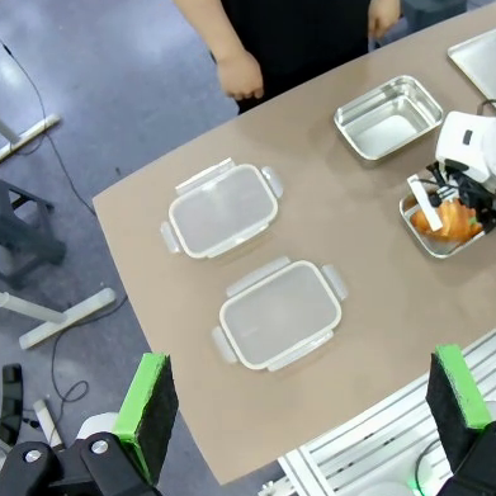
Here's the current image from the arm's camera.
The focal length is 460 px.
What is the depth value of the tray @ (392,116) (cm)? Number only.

88.0

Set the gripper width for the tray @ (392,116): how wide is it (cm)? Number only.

12.1

